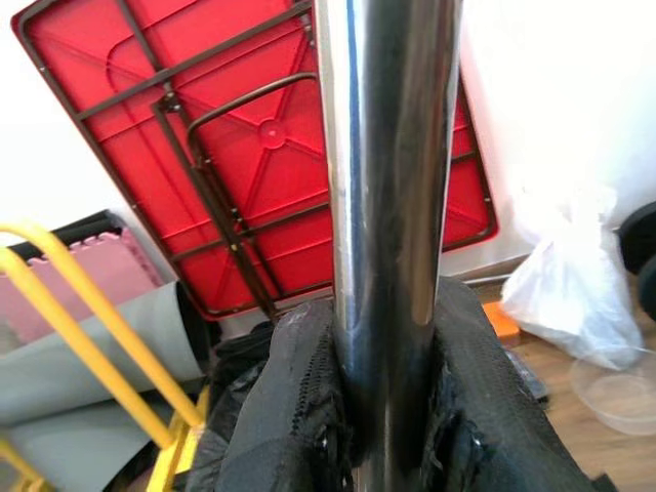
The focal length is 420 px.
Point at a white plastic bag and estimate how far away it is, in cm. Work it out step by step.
Location: (566, 296)
Edges: (550, 197), (577, 355)
Span in pixels = √((577 − 550)² + (355 − 197)²) = 160 px
Real span ≈ 34.5 cm
Distance from the camera = focal length × real span / span in pixels = 420 × 34.5 / 160 = 90.6 cm
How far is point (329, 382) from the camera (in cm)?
6.7
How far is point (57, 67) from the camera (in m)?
0.950
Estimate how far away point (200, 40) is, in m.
0.893
